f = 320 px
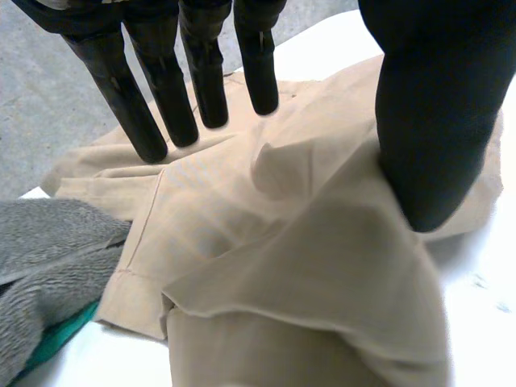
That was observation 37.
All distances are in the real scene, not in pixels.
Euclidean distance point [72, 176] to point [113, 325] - 0.18 meters
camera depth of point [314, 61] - 0.59 meters
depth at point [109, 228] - 0.26 meters
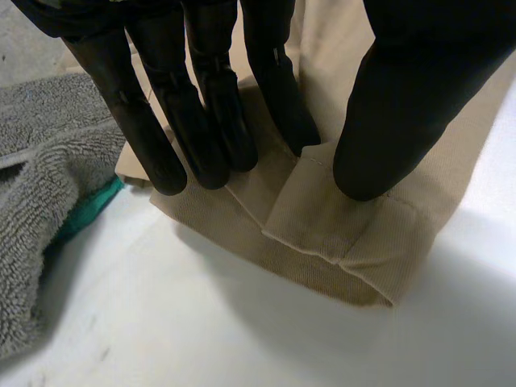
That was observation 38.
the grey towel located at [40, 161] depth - 0.18 meters
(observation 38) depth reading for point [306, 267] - 0.14 meters
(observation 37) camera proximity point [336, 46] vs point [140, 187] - Point [140, 187]
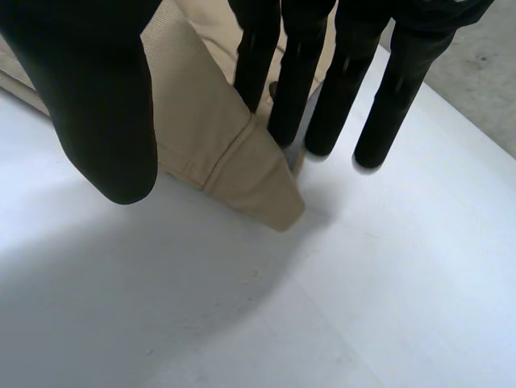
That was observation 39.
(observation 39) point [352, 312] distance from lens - 0.15 meters
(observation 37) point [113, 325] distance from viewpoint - 0.22 meters
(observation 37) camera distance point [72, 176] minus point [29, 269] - 0.10 meters
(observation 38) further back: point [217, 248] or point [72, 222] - Point [72, 222]
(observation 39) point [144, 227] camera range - 0.13 meters
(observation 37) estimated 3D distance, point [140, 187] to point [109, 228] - 0.05 meters
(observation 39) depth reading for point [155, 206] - 0.13 meters
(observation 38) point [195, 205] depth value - 0.16 meters
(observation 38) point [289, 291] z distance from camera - 0.14 meters
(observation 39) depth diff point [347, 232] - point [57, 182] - 0.06 meters
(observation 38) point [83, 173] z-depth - 0.21 meters
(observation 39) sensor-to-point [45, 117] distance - 0.14 meters
